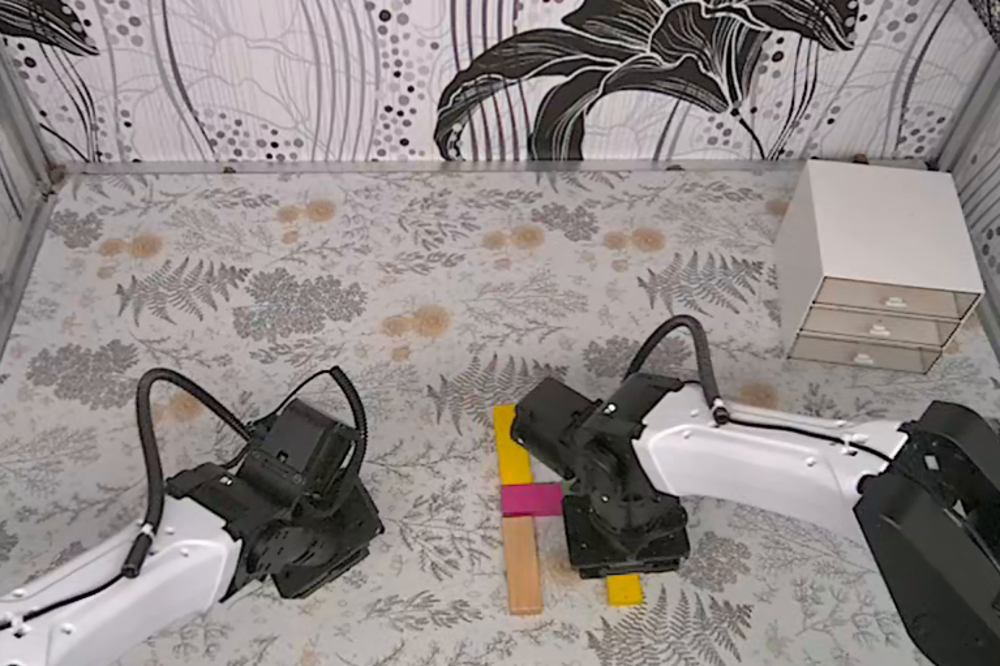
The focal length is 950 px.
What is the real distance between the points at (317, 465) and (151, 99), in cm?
66.3
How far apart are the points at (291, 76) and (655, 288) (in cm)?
50.8
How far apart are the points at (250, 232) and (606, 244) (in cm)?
43.6
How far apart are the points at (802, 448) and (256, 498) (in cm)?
34.8
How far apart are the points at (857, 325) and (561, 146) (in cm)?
44.3
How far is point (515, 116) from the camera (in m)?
1.226
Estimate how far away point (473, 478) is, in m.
0.961
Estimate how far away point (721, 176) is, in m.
1.232
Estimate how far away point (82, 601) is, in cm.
50.2
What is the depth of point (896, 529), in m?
0.479
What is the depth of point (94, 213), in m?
1.194
